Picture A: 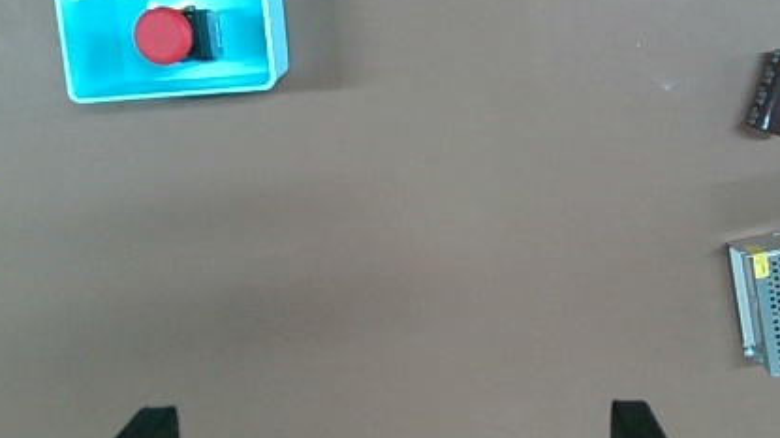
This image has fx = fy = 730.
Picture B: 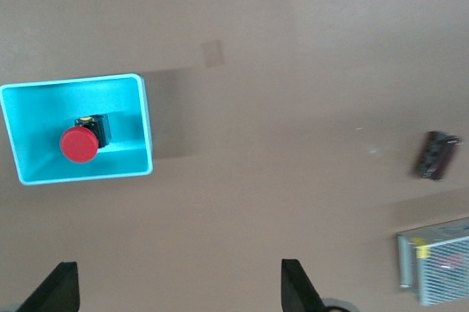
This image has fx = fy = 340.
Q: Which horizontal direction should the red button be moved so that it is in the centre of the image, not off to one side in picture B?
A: right
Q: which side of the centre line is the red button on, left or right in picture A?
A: left
